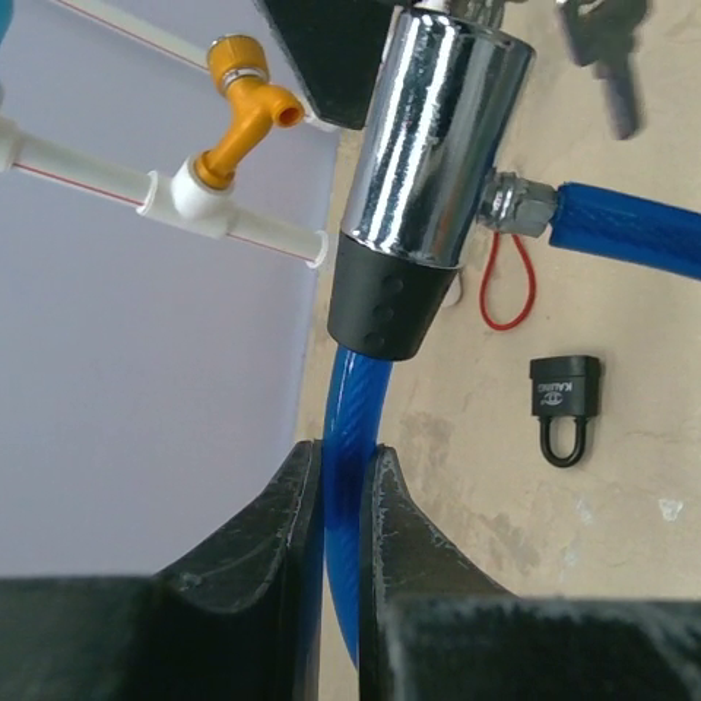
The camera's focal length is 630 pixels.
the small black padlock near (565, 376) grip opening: 0.051 metres
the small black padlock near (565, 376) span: 0.087 metres
